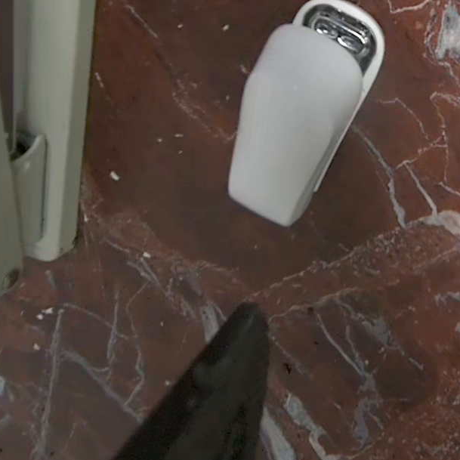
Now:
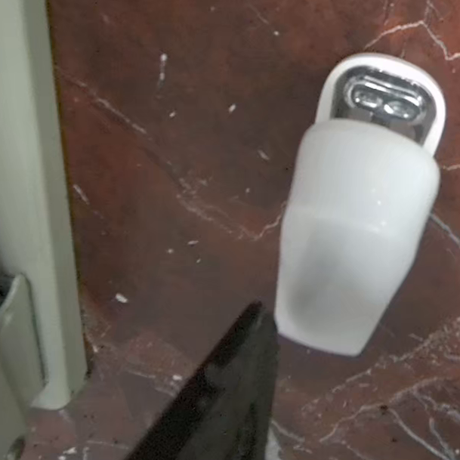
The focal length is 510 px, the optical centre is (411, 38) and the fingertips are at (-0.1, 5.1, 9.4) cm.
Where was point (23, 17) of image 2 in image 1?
out of view
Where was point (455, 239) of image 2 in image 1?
[383, 163]
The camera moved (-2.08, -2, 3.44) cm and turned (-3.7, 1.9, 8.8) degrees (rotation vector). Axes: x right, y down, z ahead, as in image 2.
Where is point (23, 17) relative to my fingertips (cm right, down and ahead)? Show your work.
Match in image 1: out of view, so can't triangulate
Depth by eye ≈ 11.4 cm
Right of the camera = (x − centre x) × depth / focal length = (23 − 411) × 11.4 / 510 = -8.7 cm
Down from the camera = (y − centre y) × depth / focal length = (17 − 38) × 11.4 / 510 = -0.5 cm
From the fingertips = (right, down, depth) − fingertips = (-8.7, -0.5, 11.4) − (-0.1, 5.1, 9.4) = (-8.6, -5.6, 2.0) cm
Between the fingers? no
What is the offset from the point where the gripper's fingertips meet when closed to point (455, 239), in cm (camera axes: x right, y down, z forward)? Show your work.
Match in image 1: (383, 163)
Lens distortion: small
Corrected for the turn = (383, 163) rotated by (3.7, -1.9, -8.8) degrees = (383, 133)
Disparity in y = 133 − 239 = -106 px
Pixels from centre = 133 − 38 = 95 px
Depth = (focal length × move down − pixels from centre × move ahead) / disparity = (510 × (-2) − 95 × 3.44) / (-106) = (-1020 − 326.8) / (-106) = -1346.8 / (-106) = 12.7 cm
Right of the camera ≈ 1.1 cm
Down from the camera ≈ 4.7 cm
From the fingertips = (right, down, depth) − fingertips = (1.1, 4.7, 12.7) − (-0.1, 5.1, 9.4) = (1.2, -0.4, 3.3) cm
Between the fingers? no
